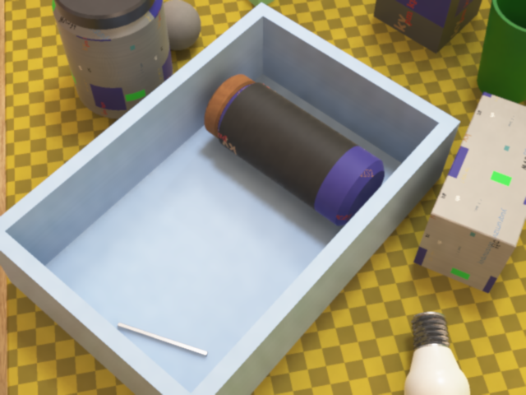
| the ball at 182,24 → the jar at 293,148 length (centimeters) | 18.4 |
| direct distance the surface at 428,16–the bulb at 433,360 (centimeters) | 33.1 |
| direct distance the surface at 478,32–the surface at 454,152 (centimeters) | 15.1 |
| camera range to the ball at 182,24 (centimeters) | 68.5 |
| the bulb at 433,360 depth (centimeters) | 51.5 |
| depth reading for the jar at 293,148 (centimeters) | 58.3 |
| the surface at 454,151 camera distance (centimeters) | 65.7 |
| depth of the surface at 454,152 (centimeters) | 65.7 |
